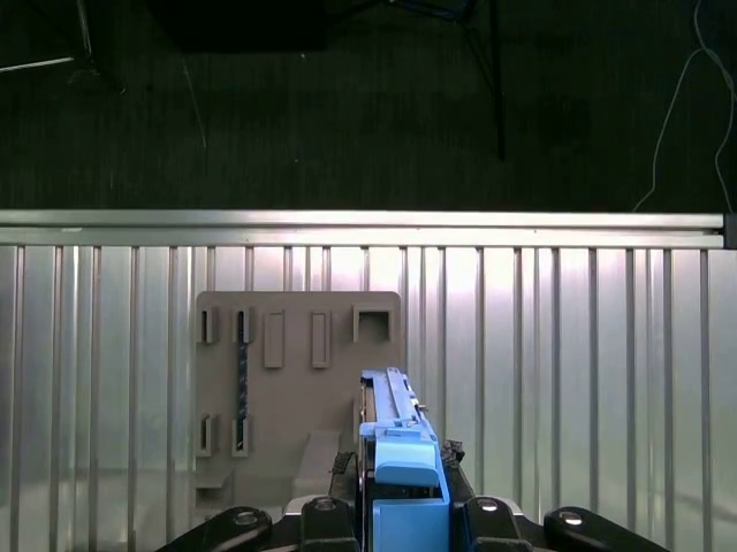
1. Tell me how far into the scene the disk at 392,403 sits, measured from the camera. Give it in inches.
About 7.3 inches
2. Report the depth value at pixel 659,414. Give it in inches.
About 18.6 inches
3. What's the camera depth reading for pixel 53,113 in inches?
About 50.2 inches
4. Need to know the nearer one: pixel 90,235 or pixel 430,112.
Pixel 90,235
